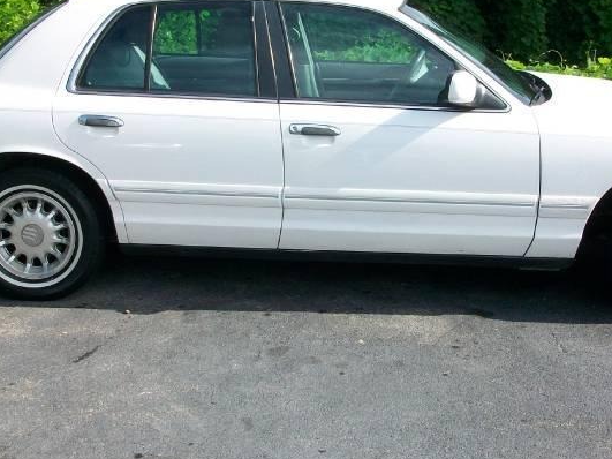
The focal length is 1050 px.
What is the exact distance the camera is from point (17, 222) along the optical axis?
207 inches

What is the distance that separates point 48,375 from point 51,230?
98 cm

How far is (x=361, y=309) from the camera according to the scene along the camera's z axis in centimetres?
535

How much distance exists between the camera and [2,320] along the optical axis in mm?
5138

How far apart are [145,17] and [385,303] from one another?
1.90 meters

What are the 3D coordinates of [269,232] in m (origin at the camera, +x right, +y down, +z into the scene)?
(-0.18, 0.01, 5.22)

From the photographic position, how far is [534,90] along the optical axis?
550 cm

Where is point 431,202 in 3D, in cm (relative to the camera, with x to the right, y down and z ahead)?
(61, -13, 511)

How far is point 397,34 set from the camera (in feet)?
17.1

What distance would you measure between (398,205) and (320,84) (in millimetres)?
726

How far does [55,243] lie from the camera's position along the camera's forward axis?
5.30 meters

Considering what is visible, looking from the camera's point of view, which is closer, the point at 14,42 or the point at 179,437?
the point at 179,437

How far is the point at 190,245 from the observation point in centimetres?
529

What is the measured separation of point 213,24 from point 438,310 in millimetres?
1848

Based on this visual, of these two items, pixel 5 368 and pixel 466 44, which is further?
pixel 466 44

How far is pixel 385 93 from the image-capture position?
5199mm

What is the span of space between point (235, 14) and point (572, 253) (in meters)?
2.06

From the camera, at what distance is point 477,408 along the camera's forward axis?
4295 millimetres

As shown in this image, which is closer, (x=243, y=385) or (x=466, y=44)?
(x=243, y=385)

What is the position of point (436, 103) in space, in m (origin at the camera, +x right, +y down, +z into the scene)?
(0.64, -0.62, 5.10)

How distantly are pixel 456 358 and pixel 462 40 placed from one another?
5.89ft
